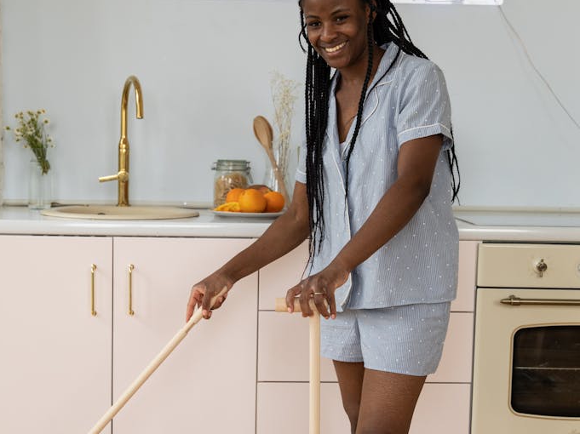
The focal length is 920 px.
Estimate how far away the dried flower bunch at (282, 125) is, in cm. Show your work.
Opposite edges: (284, 74), (284, 177)
Actual size parallel to the image plane ≈ 34.0 cm
Apparent size = 177 - 74 = 103 px
Distance = focal length · actual size / apparent size = 920 · 34.0 / 103 = 303.7 cm
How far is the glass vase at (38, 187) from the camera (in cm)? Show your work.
Opposite edges: (36, 161), (36, 209)
Actual size parallel to the image plane ≈ 15.5 cm
Apparent size = 209 - 161 = 48 px
Distance = focal length · actual size / apparent size = 920 · 15.5 / 48 = 297.1 cm
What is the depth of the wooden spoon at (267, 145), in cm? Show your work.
Opposite edges: (263, 116), (285, 203)
Actual size parallel to the image plane ≈ 28.6 cm
Apparent size = √((285 - 263)² + (203 - 116)²) = 90 px
Distance = focal length · actual size / apparent size = 920 · 28.6 / 90 = 292.4 cm
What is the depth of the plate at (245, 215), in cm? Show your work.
Opposite edges: (212, 214), (279, 215)
Actual size parallel to the image plane ≈ 19.4 cm
Apparent size = √((279 - 212)² + (215 - 214)²) = 67 px
Distance = focal length · actual size / apparent size = 920 · 19.4 / 67 = 266.4 cm
